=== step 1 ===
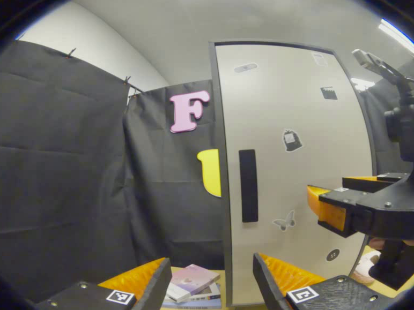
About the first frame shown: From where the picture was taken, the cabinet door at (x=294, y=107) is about 13in away.
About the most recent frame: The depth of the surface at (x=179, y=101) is 47in.
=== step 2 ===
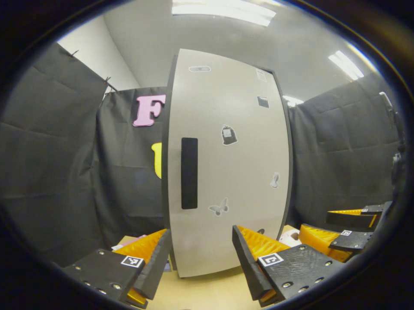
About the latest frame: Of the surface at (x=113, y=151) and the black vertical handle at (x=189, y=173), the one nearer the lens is the black vertical handle at (x=189, y=173).
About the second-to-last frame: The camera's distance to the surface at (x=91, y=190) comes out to 31in.
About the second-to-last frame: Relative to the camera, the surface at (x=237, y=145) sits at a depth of 14in.
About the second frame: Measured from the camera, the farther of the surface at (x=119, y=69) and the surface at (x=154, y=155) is the surface at (x=119, y=69).
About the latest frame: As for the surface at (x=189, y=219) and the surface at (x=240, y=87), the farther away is the surface at (x=240, y=87).
